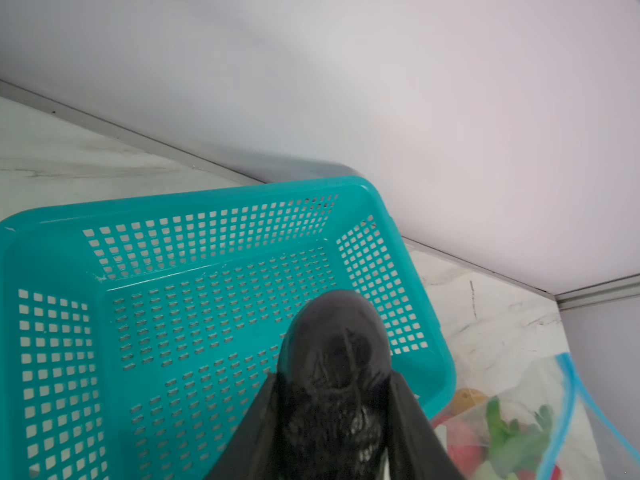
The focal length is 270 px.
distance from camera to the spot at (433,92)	274 mm.
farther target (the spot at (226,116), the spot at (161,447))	The spot at (226,116).
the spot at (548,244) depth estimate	467 mm.
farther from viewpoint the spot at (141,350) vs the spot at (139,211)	The spot at (141,350).
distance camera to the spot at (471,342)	455 mm.
